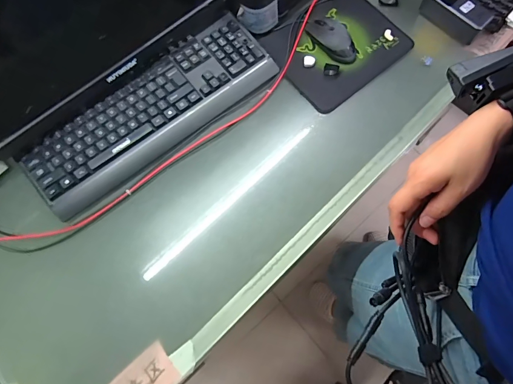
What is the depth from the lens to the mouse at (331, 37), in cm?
65.4
